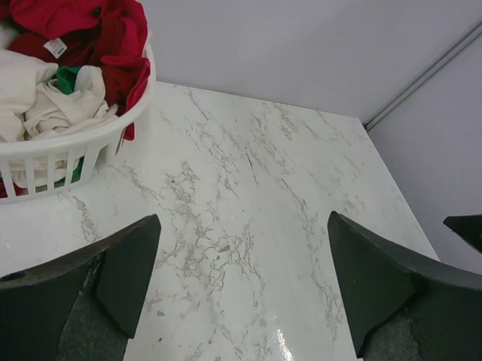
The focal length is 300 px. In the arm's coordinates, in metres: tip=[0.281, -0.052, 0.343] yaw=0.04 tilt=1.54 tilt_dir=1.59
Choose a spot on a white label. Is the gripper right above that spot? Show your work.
White label: pixel (56, 45)
Spot straight below the gripper: (137, 335)
Gap right in the picture ≈ -0.202 m
Gap up in the picture ≈ 0.320 m
Picture right, in the arm's axes = (cos(yaw), sin(yaw)) = (cos(0.04), sin(0.04)) = (0.999, 0.040)
Picture up, in the arm's axes = (-sin(yaw), cos(yaw)) = (-0.040, 0.999)
Move = gap right * picture right + gap up * picture up = -0.202 * (0.999, 0.040) + 0.320 * (-0.040, 0.999) = (-0.215, 0.312) m
Goal = tip + move = (0.281, -0.052) + (-0.215, 0.312) = (0.066, 0.260) m
Length of the move = sqrt((-0.215)^2 + 0.312^2) = 0.379 m
Lined up (within 0.02 m)? 0.379 >= 0.02, so no
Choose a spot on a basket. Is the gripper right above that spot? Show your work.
Basket: pixel (79, 150)
Spot straight below the gripper: (137, 335)
Gap right in the picture ≈ -0.126 m
Gap up in the picture ≈ 0.172 m
Picture right, in the arm's axes = (cos(yaw), sin(yaw)) = (cos(0.04), sin(0.04)) = (0.999, 0.040)
Picture up, in the arm's axes = (-sin(yaw), cos(yaw)) = (-0.040, 0.999)
Move = gap right * picture right + gap up * picture up = -0.126 * (0.999, 0.040) + 0.172 * (-0.040, 0.999) = (-0.133, 0.167) m
Goal = tip + move = (0.281, -0.052) + (-0.133, 0.167) = (0.148, 0.115) m
Length of the move = sqrt((-0.133)^2 + 0.167^2) = 0.213 m
Lined up (within 0.02 m)? 0.213 >= 0.02, so no
